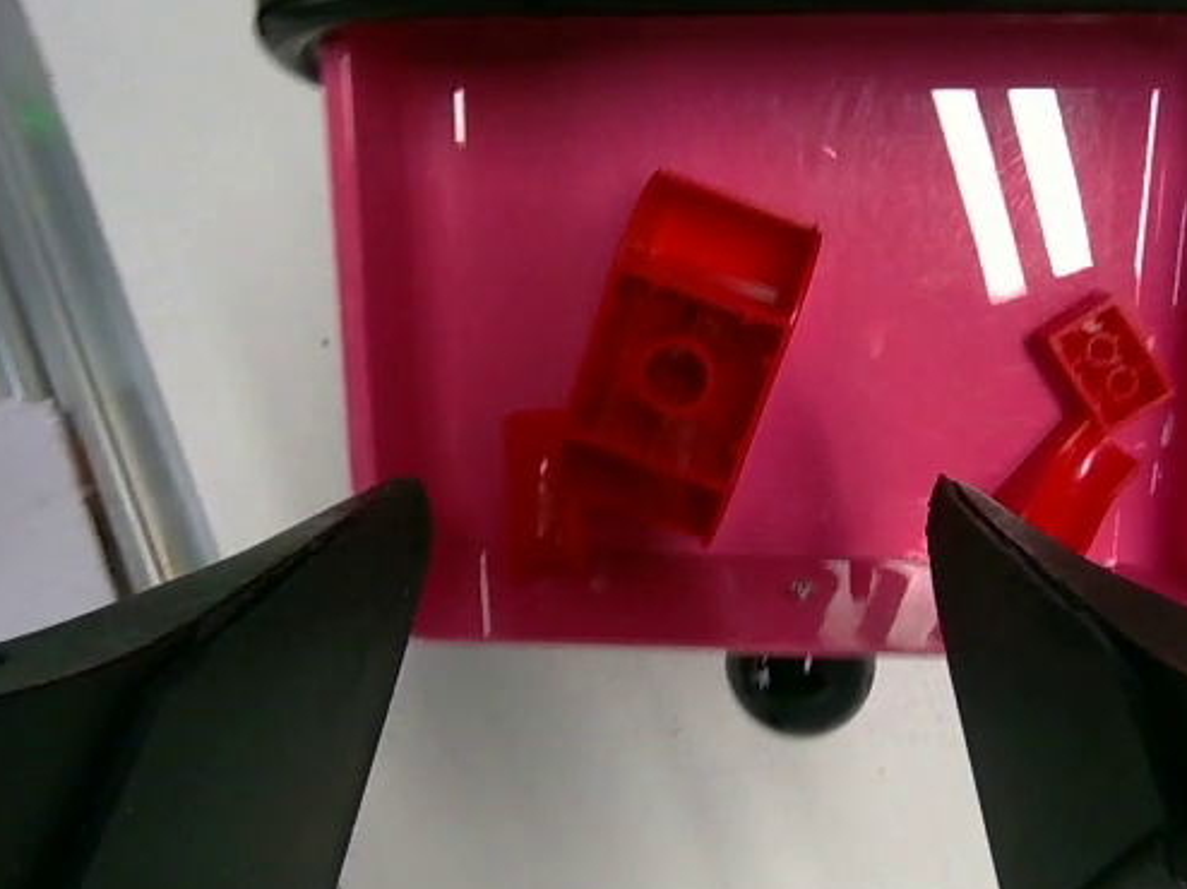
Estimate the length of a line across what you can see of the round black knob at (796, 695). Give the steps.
Real span ≈ 2.6 cm
Opposite edges: (733, 694), (865, 697)
Span in the image = √((865 − 733)² + (697 − 694)²) = 132 px
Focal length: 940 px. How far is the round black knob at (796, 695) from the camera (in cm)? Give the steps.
Distance = focal length × real span / span in the image = 940 × 2.6 / 132 = 18.5 cm
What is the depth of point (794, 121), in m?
0.185
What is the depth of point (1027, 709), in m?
0.104
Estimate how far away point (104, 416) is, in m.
0.336
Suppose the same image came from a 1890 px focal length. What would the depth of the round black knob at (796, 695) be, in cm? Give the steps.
Distance = focal length × real span / span in the image = 1890 × 2.6 / 132 = 37.2 cm
